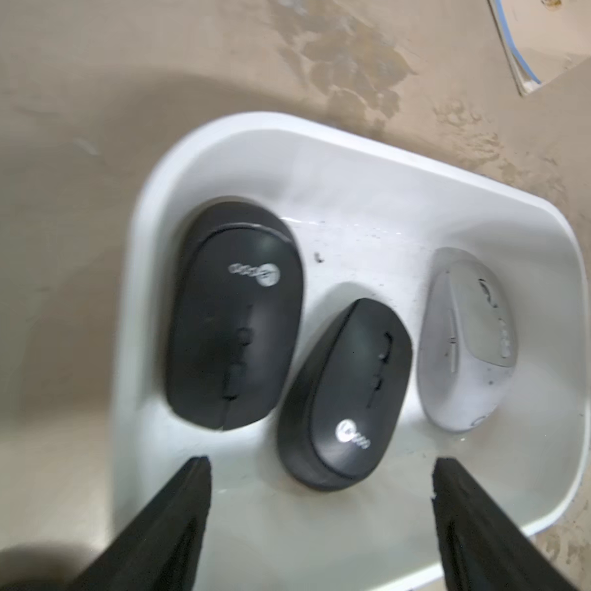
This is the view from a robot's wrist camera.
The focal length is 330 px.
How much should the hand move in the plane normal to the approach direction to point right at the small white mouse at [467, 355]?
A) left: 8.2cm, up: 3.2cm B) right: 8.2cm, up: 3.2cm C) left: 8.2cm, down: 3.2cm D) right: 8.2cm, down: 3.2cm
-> D)
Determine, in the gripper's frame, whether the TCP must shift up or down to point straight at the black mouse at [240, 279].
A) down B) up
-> B)
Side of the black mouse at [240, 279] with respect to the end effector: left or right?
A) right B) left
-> B)
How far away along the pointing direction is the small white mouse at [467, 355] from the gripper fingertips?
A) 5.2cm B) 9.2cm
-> B)
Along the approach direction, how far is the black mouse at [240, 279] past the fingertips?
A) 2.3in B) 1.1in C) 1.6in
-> A)
